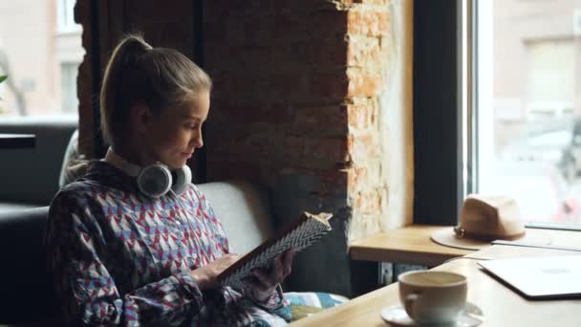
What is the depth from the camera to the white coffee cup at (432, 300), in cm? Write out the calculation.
Opposite edges: (398, 294), (467, 294)
Real span across the view ≈ 9.0 cm
Apparent span = 467 - 398 = 69 px
Focal length ≈ 760 px
Distance from the camera = focal length · real span / apparent span = 760 · 9.0 / 69 = 99.1 cm
